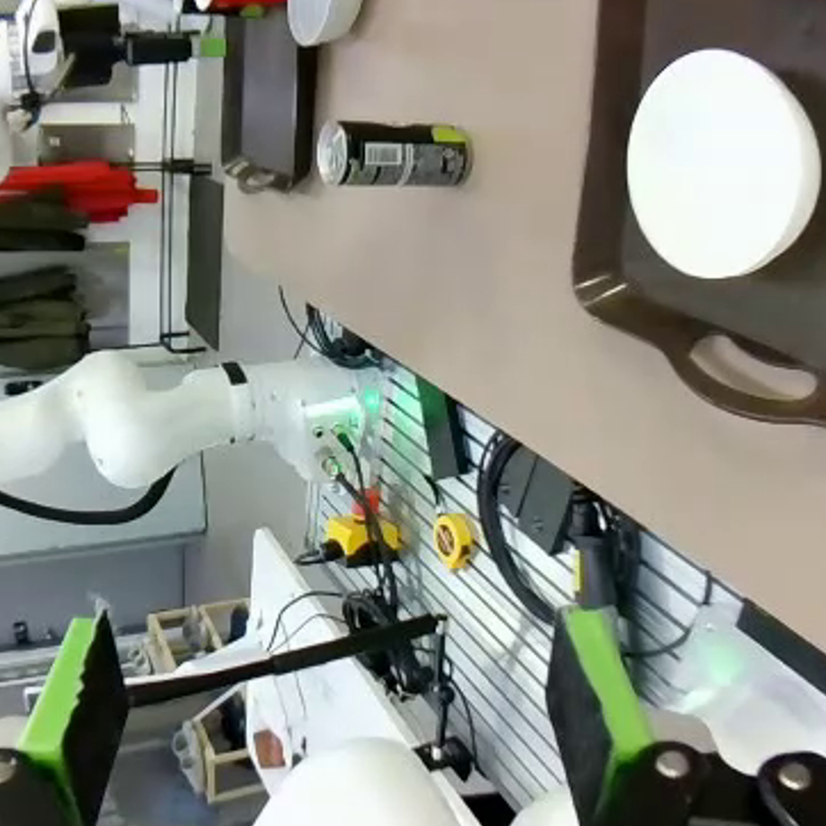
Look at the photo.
[INFO] the dark can at <363, 156> real width (centimetres): 4.7
[INFO] depth at the dark can at <363, 156> (centimetres): 60.7
